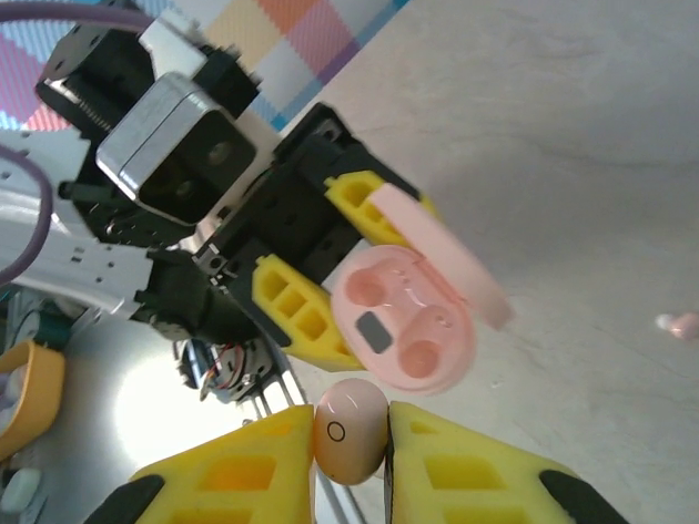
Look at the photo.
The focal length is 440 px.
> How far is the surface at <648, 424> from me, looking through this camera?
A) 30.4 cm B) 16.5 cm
A)
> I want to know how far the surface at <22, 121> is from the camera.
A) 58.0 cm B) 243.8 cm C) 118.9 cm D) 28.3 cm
A)
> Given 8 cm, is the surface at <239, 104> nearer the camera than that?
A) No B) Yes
A)
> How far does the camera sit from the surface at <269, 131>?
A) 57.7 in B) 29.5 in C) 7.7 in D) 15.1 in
C)
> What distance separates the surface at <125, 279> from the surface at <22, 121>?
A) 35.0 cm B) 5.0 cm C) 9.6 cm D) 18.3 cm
A)
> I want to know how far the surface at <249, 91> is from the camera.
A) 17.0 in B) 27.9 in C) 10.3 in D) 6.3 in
D)
